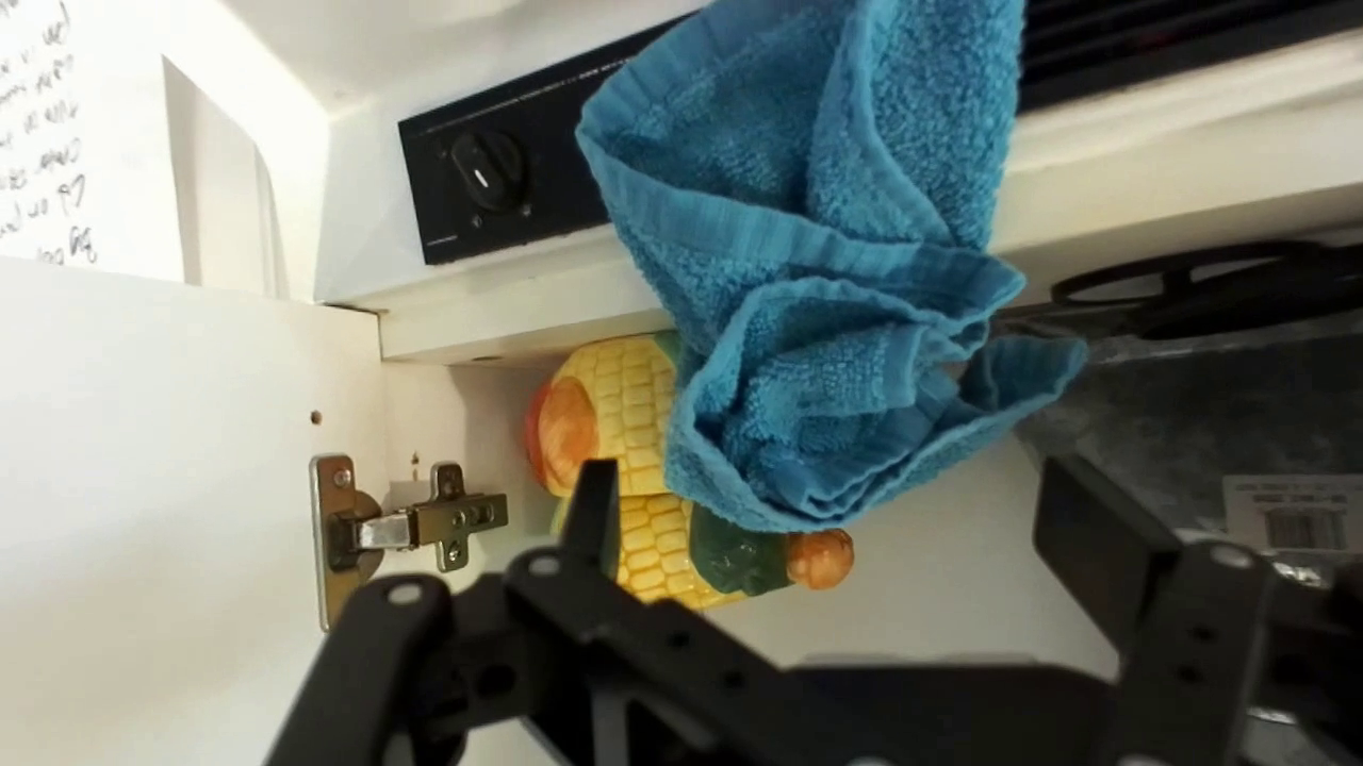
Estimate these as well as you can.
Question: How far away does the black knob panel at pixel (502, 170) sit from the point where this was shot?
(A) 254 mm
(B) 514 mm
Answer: (A) 254 mm

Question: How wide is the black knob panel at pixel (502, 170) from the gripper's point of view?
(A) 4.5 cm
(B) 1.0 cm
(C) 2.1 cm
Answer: (C) 2.1 cm

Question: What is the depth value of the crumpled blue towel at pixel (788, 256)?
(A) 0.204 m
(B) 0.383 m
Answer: (A) 0.204 m

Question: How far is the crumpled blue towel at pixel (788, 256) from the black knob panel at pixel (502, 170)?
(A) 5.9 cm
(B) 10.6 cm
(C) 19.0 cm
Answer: (B) 10.6 cm

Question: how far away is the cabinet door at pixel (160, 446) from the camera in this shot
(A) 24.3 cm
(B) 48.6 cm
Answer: (A) 24.3 cm

